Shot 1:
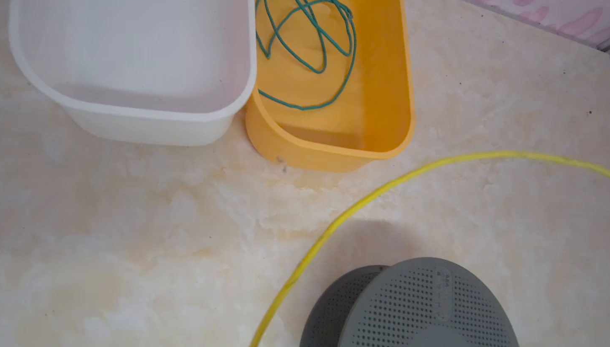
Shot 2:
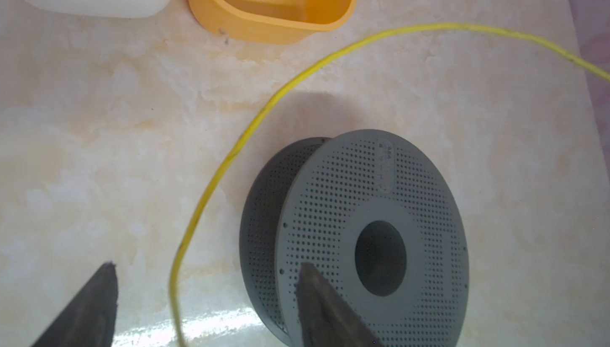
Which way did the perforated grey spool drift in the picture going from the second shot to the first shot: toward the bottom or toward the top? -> toward the bottom
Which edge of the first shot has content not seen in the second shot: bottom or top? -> top
